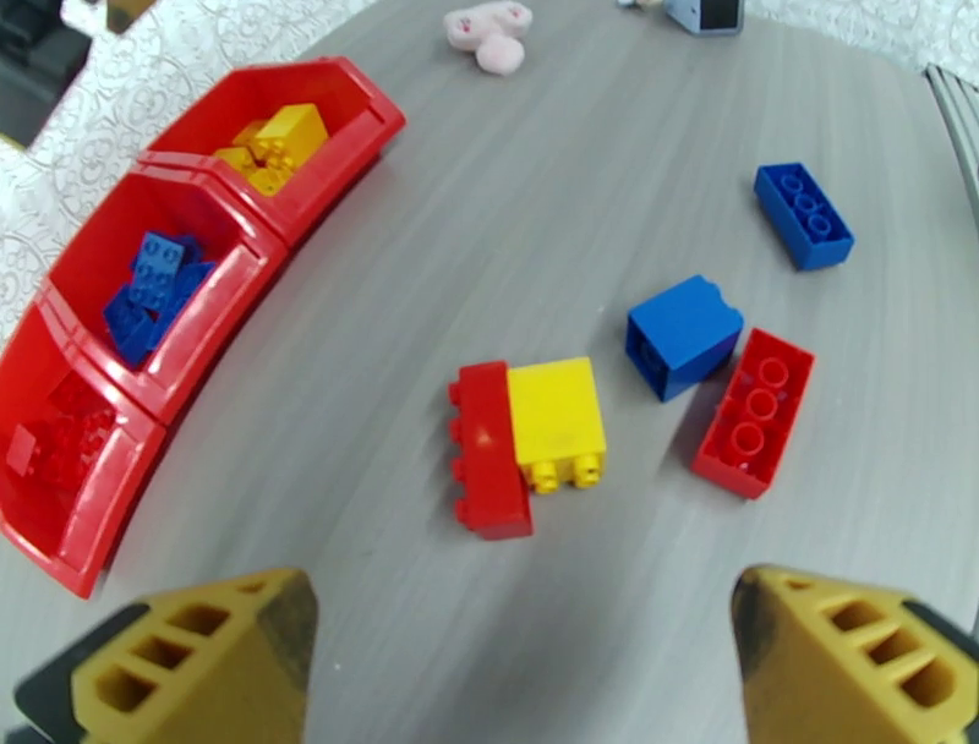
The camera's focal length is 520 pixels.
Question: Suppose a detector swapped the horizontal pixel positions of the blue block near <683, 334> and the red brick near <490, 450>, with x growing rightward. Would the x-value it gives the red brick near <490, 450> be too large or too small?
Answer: Too large.

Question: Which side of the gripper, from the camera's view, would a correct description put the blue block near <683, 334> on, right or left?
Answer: Right.

